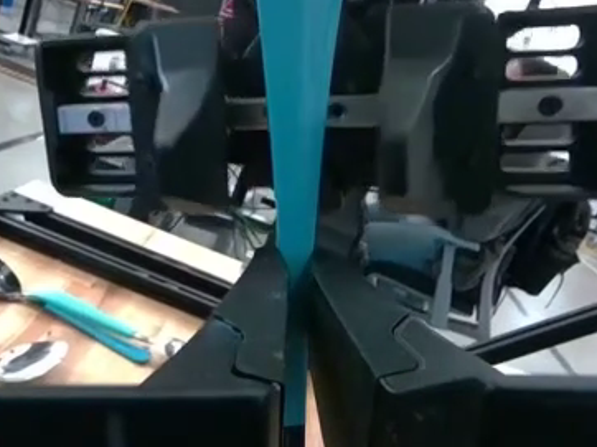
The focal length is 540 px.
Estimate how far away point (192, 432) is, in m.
0.04
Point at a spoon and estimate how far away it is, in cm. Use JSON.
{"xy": [27, 360], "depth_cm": 42.5}
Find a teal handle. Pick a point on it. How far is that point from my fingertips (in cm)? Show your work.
Where the fingertips would meet: at (293, 275), depth: about 11.0 cm
Teal handle: at (60, 302), depth: about 50.5 cm
Ahead = object depth - fingertip depth = 50.5 - 11.0 = 39.5 cm
Right of the fingertips: about -18.5 cm
Down from the fingertips: about 9.5 cm
Distance = sqrt(ahead^2 + right^2 + down^2) = sqrt(39.5^2 + (-18.5)^2 + 9.5^2) = 44.6 cm
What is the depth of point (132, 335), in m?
0.51
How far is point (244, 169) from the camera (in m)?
0.19
